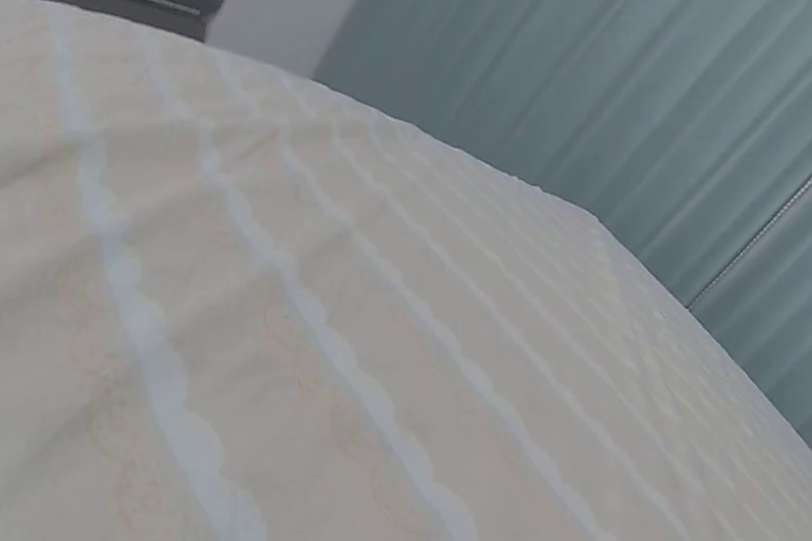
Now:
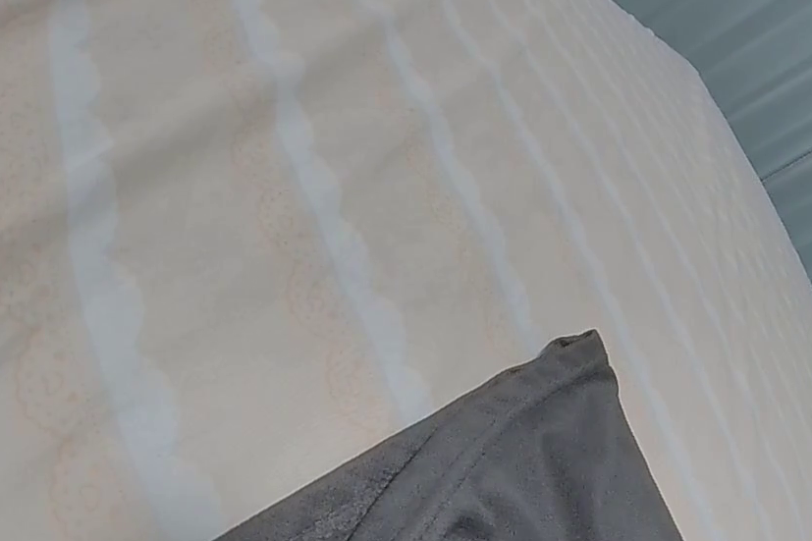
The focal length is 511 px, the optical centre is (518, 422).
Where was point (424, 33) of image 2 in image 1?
[181, 241]
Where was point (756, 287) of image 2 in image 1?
[710, 432]
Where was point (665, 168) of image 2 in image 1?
[565, 329]
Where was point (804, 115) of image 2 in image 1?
[714, 229]
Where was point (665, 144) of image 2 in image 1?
[563, 301]
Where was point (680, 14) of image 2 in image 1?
[572, 165]
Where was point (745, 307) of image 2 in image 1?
[702, 466]
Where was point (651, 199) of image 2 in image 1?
[548, 375]
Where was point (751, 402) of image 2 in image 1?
out of view
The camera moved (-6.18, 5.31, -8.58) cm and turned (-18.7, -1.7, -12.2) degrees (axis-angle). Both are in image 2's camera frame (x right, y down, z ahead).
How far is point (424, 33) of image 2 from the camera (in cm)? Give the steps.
Same point in image 1: (181, 241)
Lens distortion: too large to triangulate
Depth by eye: about 23.8 cm
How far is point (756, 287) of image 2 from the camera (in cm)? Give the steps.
Same point in image 1: (710, 432)
Lens distortion: too large to triangulate
Depth by eye: about 55.3 cm
